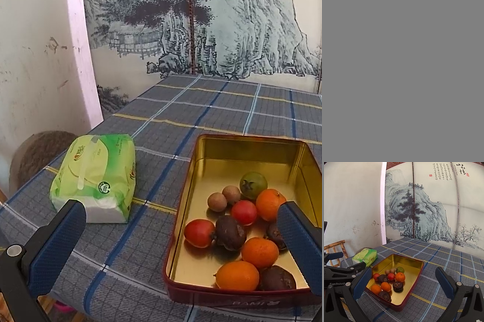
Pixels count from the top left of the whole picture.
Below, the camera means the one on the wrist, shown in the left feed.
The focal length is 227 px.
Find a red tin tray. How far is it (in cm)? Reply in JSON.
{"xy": [248, 143], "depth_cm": 34.2}
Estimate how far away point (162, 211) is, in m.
0.28
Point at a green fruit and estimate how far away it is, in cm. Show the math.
Pixel: (252, 183)
Edges: (242, 196), (262, 174)
Apparent size = √((262 - 242)² + (196 - 174)²) = 30 px
Real size ≈ 3.9 cm
Distance = focal length × real size / apparent size = 227 × 3.9 / 30 = 29.5 cm
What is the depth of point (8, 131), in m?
0.71
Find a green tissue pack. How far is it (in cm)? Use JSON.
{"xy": [95, 177], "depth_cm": 26.1}
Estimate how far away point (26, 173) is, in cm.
71.3
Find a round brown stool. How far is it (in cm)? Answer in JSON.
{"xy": [40, 151], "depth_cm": 77.0}
